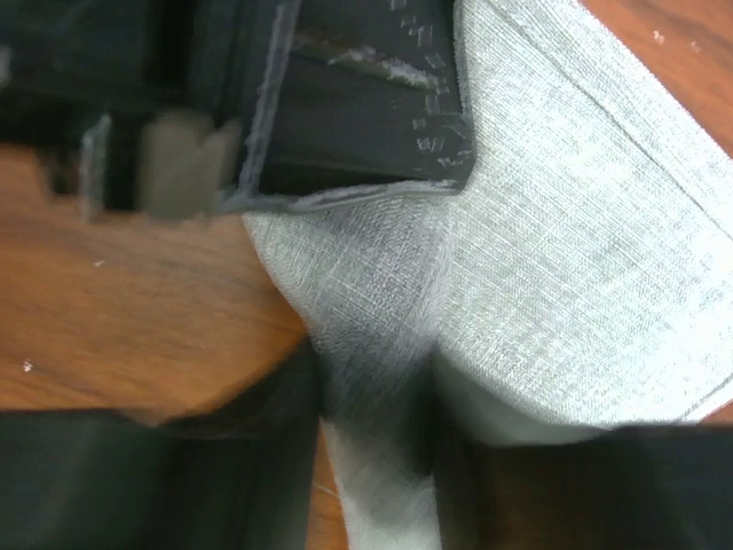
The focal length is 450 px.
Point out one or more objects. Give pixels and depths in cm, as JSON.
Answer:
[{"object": "napkin", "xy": [573, 252], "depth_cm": 15.1}]

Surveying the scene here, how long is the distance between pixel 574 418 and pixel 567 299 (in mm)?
52

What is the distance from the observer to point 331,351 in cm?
12.9

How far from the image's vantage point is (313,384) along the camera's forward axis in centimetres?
10.9

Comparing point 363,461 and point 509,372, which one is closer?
point 363,461

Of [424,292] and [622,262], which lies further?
[622,262]

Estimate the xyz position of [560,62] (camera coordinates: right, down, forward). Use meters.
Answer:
(0.053, -0.063, 0.129)

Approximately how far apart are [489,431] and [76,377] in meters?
0.147

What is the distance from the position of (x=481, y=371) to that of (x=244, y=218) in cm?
9.8

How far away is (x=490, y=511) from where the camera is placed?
0.060m

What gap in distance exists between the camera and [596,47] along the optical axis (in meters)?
0.128

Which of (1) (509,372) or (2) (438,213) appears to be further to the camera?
(1) (509,372)

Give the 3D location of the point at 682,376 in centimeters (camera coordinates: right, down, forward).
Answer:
(12.0, 3.7, 17.4)

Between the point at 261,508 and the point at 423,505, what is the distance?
100 mm

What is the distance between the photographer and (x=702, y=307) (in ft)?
0.538

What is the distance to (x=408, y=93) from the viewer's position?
8.8cm

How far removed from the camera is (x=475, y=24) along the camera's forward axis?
123mm

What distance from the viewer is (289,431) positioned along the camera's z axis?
3.11 inches
